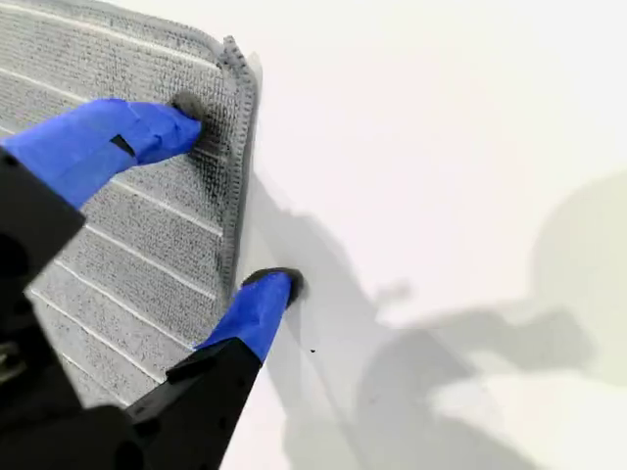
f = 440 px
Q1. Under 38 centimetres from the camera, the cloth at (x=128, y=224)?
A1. yes

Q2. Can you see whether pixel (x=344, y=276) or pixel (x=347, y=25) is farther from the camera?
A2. pixel (x=344, y=276)

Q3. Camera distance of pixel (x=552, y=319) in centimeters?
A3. 11.3 centimetres

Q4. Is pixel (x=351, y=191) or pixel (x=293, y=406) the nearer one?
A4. pixel (x=351, y=191)

